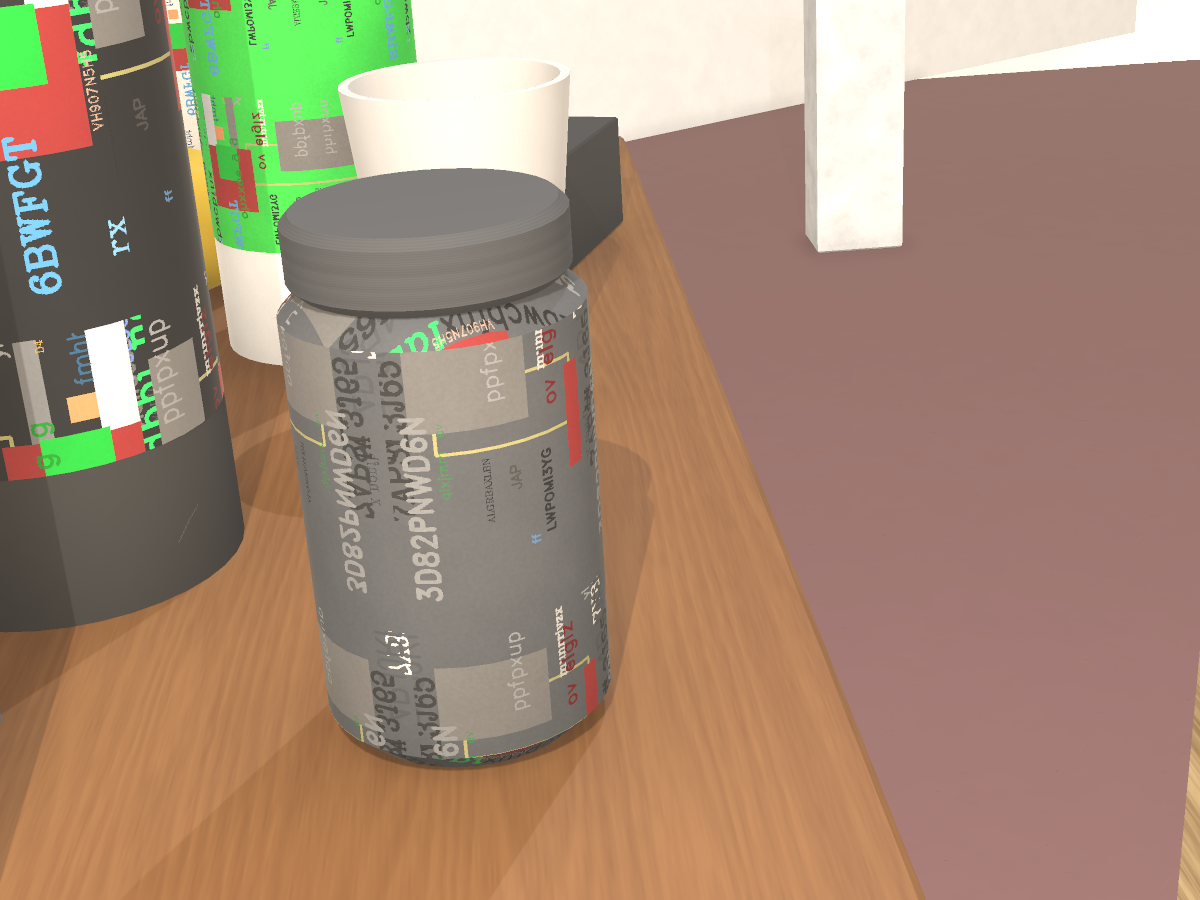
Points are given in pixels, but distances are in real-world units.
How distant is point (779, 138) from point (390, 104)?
13.393 feet

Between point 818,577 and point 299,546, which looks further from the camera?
point 818,577

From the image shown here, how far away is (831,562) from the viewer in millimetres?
2209

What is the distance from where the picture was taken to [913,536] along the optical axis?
7.433 feet

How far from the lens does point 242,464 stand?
505 mm

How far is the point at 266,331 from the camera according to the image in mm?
581

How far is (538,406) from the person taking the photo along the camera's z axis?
1.052ft

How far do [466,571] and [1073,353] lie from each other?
2.68m

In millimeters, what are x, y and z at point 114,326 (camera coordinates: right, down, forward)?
(-113, -29, 397)

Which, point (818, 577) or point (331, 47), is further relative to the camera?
point (818, 577)

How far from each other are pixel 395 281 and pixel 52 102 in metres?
0.12

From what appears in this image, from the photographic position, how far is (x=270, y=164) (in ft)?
1.82

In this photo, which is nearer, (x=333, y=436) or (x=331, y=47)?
(x=333, y=436)

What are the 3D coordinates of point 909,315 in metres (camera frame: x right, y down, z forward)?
(0.562, -0.244, 3.098)

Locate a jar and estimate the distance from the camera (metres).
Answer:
(447, 460), 0.316 metres

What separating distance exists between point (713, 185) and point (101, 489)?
12.215 feet

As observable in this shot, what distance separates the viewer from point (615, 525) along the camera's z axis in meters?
0.45

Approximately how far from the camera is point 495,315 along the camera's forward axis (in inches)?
12.33
